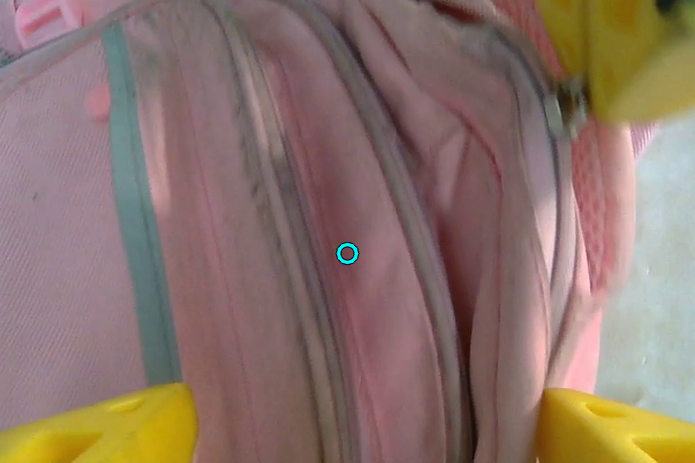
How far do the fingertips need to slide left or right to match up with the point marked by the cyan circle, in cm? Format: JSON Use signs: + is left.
{"left_cm": 0.5}
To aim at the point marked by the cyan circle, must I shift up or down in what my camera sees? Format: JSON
{"answer": "up"}
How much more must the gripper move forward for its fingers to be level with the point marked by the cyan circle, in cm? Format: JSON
{"answer_cm": 4.4}
